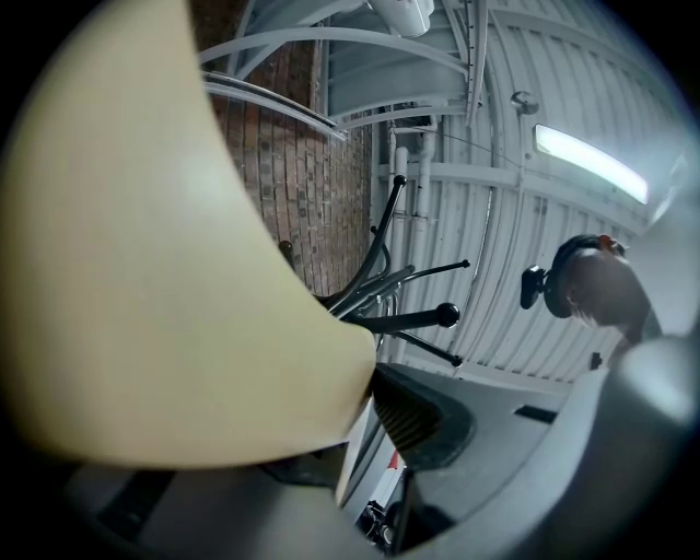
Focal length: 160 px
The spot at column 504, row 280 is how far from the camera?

Looks like 1.23 meters.

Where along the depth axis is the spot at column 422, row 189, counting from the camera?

Close to 1.02 meters.

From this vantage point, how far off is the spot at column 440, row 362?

Close to 1.73 meters.

